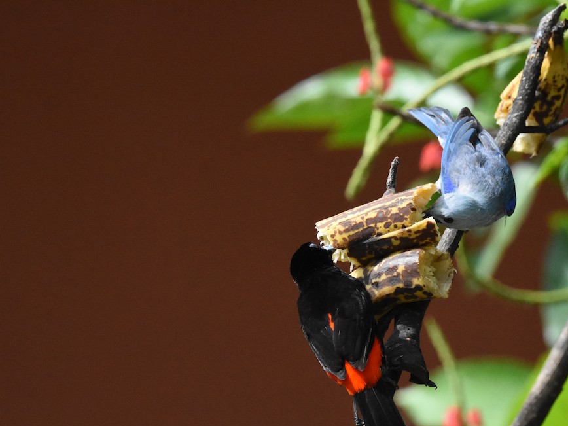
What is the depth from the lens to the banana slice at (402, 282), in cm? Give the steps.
Edges: (366, 289), (453, 263)
Actual size across the line of sight ≈ 6.0 cm
Size in pixels = √((453 - 366)² + (289 - 263)²) = 91 px
Focal length ≈ 11080 px
Distance from the camera = focal length × actual size / size in pixels = 11080 × 6.0 / 91 = 730.5 cm
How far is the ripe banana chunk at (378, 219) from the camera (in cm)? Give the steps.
Edges: (315, 227), (436, 194)
Actual size across the line of sight ≈ 8.4 cm
Size in pixels = √((436 - 315)² + (227 - 194)²) = 125 px
Distance from the camera = focal length × actual size / size in pixels = 11080 × 8.4 / 125 = 744.6 cm
